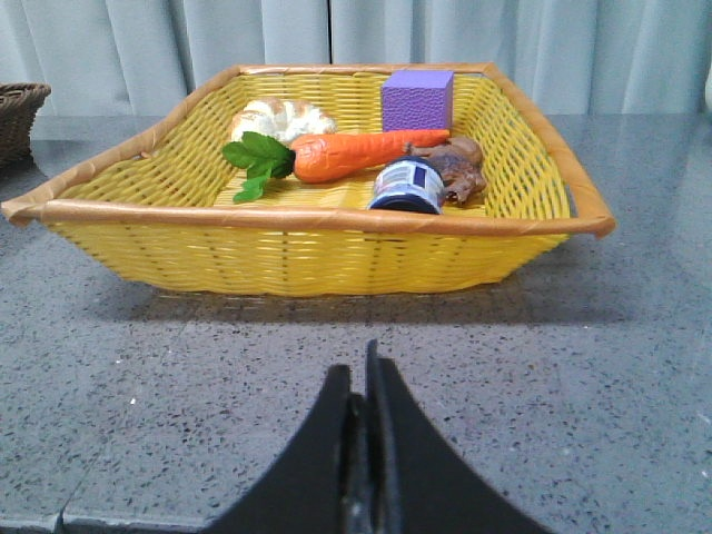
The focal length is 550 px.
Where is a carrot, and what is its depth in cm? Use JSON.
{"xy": [362, 154], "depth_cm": 45.7}
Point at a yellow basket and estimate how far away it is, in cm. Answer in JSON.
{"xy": [313, 250], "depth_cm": 26.4}
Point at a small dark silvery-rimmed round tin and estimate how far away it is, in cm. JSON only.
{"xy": [408, 185], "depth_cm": 31.9}
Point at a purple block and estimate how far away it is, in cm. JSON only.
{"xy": [417, 100], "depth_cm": 49.5}
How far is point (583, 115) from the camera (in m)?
0.698
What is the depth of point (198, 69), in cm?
73.6
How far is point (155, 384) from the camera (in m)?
0.250
